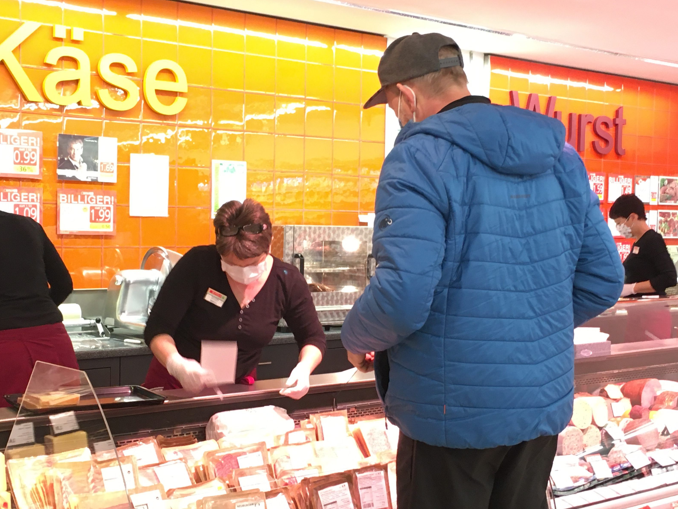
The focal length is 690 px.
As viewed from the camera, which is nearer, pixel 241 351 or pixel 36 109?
pixel 241 351

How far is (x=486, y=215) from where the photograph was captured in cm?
132

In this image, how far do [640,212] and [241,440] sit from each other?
4.30 meters

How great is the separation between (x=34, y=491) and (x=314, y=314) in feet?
4.57

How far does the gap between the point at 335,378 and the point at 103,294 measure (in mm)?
2745

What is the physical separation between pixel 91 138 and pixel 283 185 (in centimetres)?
147

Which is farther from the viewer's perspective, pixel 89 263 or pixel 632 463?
pixel 89 263

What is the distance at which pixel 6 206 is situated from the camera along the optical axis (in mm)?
4288

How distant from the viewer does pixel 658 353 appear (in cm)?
298

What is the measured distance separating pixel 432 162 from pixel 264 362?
10.2ft

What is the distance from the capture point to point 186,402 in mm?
2035

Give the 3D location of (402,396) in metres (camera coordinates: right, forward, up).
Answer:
(0.13, 1.38, -0.28)

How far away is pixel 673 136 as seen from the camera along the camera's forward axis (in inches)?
295

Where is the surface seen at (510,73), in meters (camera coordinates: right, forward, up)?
(1.62, 6.48, 1.71)

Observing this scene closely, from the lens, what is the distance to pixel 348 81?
218 inches

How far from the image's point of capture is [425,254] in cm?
126

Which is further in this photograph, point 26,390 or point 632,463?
point 632,463

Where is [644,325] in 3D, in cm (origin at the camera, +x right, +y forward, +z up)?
(144, 325, -34)

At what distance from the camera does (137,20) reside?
184 inches

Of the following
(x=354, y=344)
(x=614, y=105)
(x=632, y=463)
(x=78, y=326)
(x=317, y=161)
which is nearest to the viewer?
(x=354, y=344)

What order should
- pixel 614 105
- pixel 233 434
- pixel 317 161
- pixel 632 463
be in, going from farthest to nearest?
pixel 614 105 → pixel 317 161 → pixel 632 463 → pixel 233 434

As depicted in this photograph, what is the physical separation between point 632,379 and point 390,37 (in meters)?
3.79

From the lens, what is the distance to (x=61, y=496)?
156 cm
